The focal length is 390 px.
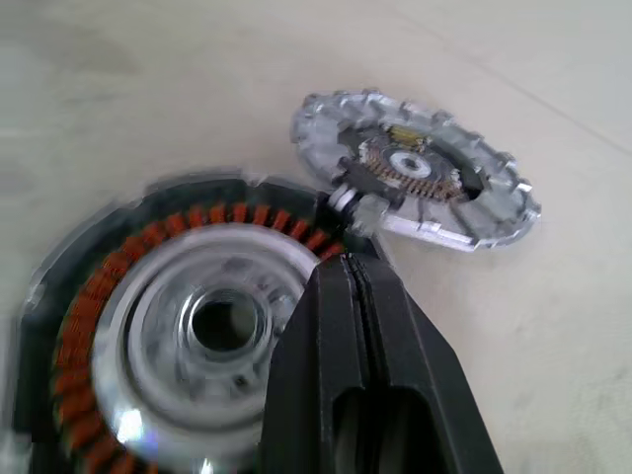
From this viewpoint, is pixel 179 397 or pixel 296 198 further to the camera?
pixel 296 198

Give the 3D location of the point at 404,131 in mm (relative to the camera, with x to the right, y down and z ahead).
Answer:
(36, -42, 152)

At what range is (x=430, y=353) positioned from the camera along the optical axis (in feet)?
0.207

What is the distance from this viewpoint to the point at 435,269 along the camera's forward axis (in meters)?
0.130

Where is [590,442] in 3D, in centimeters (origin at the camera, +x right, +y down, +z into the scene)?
(7.5, 5.5, 10.3)

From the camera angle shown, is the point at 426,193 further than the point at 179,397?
Yes

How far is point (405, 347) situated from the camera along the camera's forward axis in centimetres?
6.2

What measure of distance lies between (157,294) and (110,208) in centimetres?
4.9

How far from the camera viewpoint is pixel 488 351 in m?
0.114

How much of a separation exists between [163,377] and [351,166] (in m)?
0.079

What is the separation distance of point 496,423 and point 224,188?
10.1cm

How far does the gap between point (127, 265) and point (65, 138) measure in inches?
2.99

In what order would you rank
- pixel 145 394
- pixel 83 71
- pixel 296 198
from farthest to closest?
1. pixel 83 71
2. pixel 296 198
3. pixel 145 394

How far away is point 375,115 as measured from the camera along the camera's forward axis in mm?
155

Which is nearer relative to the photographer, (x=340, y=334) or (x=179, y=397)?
(x=340, y=334)

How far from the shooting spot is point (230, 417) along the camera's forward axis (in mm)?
84

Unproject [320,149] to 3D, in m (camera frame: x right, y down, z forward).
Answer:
(0.003, -0.029, 0.127)

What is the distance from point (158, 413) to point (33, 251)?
7.2cm

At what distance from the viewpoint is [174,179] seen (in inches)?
4.93

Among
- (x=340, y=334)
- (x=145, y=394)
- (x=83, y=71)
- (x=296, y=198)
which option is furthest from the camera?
(x=83, y=71)

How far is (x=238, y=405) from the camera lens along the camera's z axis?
0.279ft

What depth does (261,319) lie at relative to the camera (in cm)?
9.3
